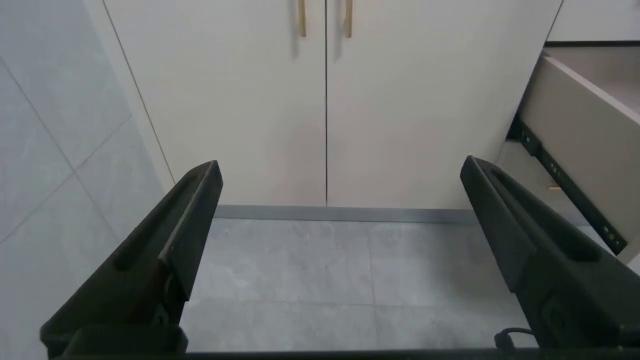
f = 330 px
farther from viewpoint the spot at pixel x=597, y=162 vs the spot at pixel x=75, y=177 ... spot at pixel x=75, y=177
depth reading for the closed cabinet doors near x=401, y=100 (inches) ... 27.3
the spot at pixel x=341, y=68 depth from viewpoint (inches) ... 25.8
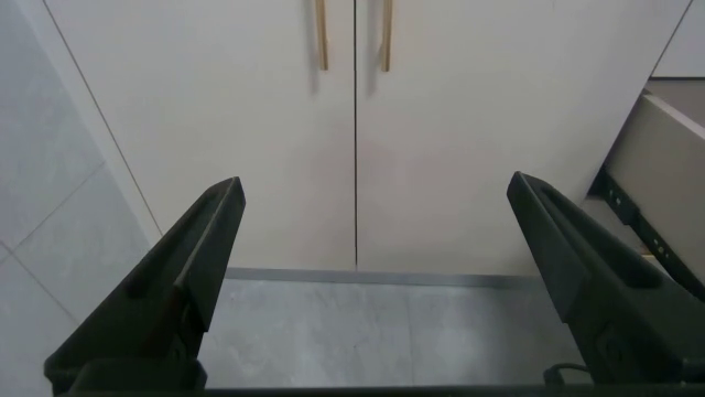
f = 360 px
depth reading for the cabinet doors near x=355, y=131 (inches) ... 22.6
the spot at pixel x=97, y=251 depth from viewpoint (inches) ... 24.6
